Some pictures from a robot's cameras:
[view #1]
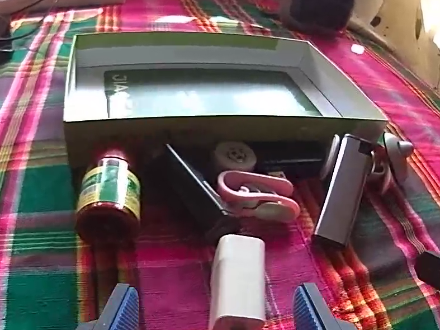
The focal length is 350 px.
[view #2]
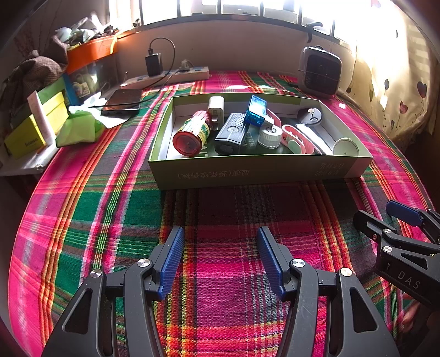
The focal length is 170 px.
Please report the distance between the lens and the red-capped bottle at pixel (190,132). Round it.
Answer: 6 in
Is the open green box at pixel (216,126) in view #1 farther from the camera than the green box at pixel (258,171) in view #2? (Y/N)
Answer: Y
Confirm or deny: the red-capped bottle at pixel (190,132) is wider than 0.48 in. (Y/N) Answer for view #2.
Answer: Y
